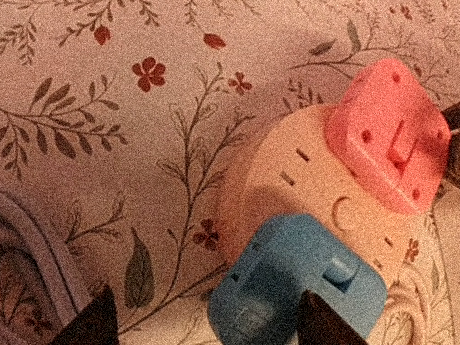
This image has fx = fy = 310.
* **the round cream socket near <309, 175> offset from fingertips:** 1.6 in right, 1.0 in up, 1.7 in forward
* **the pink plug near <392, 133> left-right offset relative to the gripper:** 3.1 in right
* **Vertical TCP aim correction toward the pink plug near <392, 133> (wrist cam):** up
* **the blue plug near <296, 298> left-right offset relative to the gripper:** 1.2 in right
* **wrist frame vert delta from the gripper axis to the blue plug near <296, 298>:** 0.1 in up
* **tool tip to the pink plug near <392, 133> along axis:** 1.9 in
